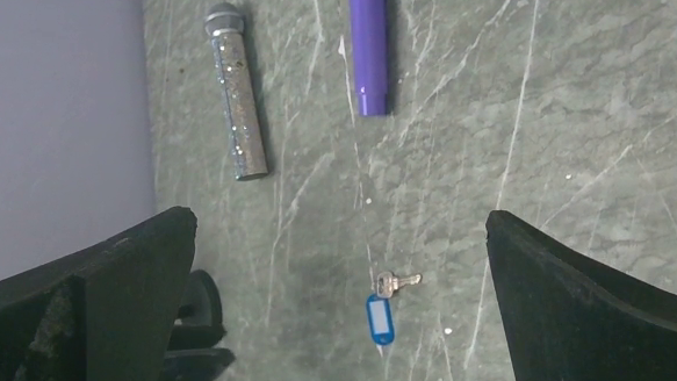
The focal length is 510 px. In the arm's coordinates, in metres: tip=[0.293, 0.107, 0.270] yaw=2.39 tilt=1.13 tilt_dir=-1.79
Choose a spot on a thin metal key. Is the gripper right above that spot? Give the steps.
Thin metal key: at (390, 282)
Where the gripper would land: (642, 187)
Gap right in the picture ≈ -0.221 m
Gap up in the picture ≈ -0.099 m
Picture right, in the arm's axes = (cos(yaw), sin(yaw)) = (cos(2.39), sin(2.39)) = (-0.731, 0.683)
Picture up, in the arm's axes = (-sin(yaw), cos(yaw)) = (-0.683, -0.731)
Move = gap right * picture right + gap up * picture up = -0.221 * (-0.731, 0.683) + (-0.099) * (-0.683, -0.731) = (0.229, -0.079) m
Goal = tip + move = (0.293, 0.107) + (0.229, -0.079) = (0.522, 0.028) m
Length of the move = sqrt(0.229^2 + (-0.079)^2) = 0.242 m
Lined up (within 0.02 m)? 0.242 >= 0.02, so no
